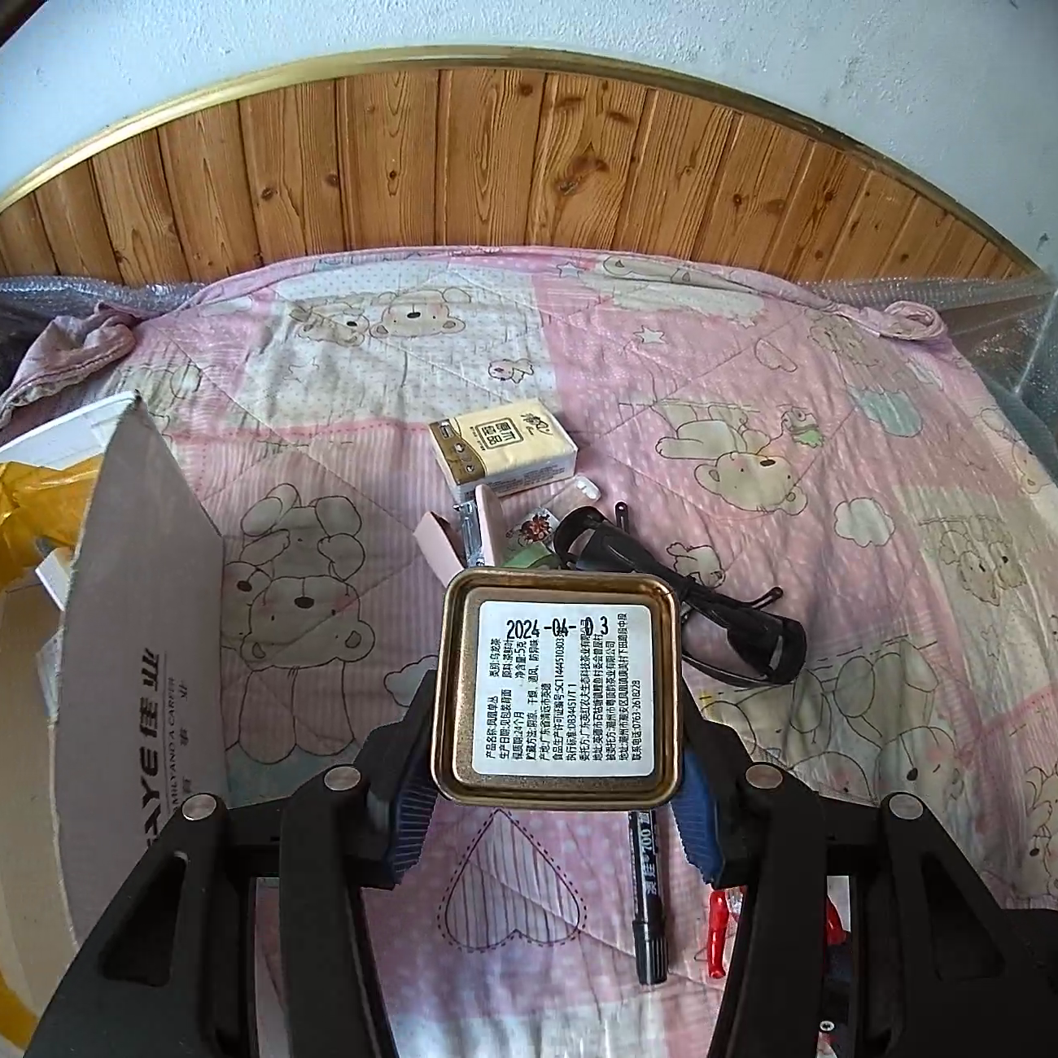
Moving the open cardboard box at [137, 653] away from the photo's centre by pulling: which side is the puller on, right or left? left
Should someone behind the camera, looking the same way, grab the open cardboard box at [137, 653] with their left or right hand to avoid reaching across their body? left
